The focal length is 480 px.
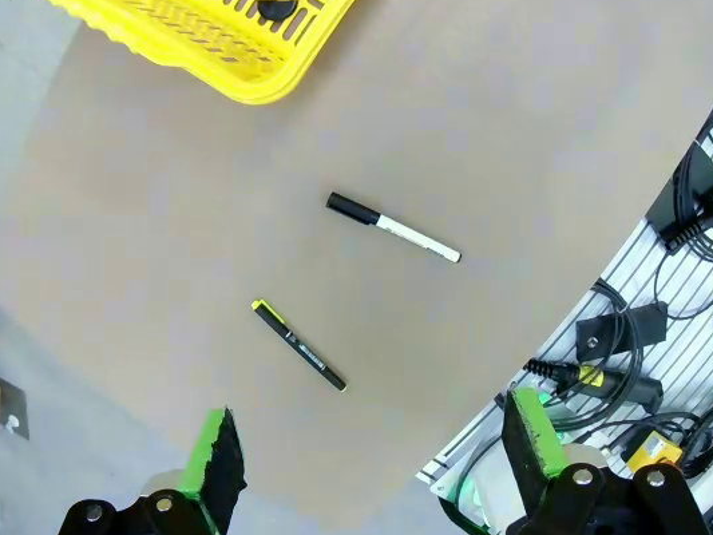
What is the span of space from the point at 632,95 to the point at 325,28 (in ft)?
1.109

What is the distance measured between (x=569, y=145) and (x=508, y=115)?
0.220 feet

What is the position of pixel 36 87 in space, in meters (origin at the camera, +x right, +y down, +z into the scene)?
(-1.057, -0.607, 1.283)

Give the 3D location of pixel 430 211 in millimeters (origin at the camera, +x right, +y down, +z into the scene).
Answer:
(70, -53, 453)

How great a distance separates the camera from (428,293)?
1.566ft

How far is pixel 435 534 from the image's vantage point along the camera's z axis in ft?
5.234

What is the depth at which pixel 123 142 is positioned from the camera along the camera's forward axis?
0.447 meters

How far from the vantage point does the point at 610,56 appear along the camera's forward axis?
39.8cm

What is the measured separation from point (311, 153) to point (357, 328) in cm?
18.2

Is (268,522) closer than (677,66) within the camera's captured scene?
No

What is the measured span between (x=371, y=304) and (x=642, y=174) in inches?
12.32

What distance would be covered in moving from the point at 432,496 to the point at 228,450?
1632mm

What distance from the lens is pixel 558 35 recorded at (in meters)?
0.397

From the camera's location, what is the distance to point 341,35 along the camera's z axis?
410 millimetres

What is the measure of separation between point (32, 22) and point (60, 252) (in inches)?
52.31

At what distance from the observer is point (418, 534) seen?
1.598 m

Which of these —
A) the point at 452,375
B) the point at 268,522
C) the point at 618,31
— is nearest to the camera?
the point at 618,31

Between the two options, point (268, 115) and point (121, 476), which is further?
point (121, 476)

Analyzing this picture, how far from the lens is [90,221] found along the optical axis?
0.473m

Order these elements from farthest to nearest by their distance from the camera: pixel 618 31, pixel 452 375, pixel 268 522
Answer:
pixel 268 522 → pixel 452 375 → pixel 618 31

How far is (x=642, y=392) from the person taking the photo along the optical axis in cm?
61.4

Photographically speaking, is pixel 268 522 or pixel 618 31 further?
pixel 268 522

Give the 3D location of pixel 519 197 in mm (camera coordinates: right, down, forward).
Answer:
(157, -68, 445)
